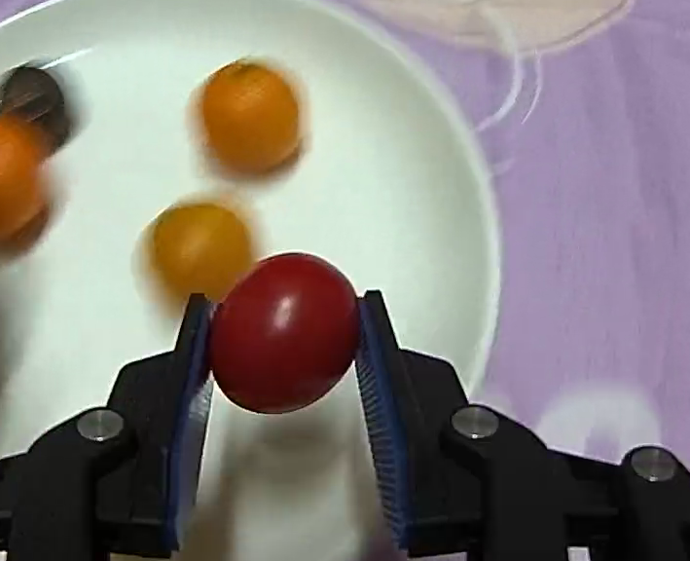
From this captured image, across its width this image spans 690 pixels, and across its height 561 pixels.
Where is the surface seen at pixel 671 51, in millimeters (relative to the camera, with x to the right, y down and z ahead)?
(164, -103, 249)

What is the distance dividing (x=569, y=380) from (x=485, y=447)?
0.389 ft

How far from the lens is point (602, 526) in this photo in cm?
7.2

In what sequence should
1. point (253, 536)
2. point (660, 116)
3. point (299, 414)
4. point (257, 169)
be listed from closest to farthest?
point (253, 536)
point (299, 414)
point (257, 169)
point (660, 116)

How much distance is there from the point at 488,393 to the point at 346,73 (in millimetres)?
128

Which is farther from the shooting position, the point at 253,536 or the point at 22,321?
the point at 22,321

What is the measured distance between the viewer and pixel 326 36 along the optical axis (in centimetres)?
22.1

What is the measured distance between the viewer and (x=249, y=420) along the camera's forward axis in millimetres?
175

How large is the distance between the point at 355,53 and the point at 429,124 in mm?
46

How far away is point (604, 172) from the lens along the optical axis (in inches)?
8.60

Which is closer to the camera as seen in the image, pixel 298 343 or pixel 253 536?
pixel 298 343

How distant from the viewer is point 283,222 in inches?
8.15

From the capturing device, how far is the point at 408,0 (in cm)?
27.2

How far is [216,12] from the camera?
23.3cm

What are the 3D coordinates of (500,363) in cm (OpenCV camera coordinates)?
(5.0, 2.8, 18.8)

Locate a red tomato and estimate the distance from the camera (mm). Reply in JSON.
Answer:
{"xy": [285, 333], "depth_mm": 109}

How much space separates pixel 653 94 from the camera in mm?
236

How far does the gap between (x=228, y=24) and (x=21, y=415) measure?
176 millimetres
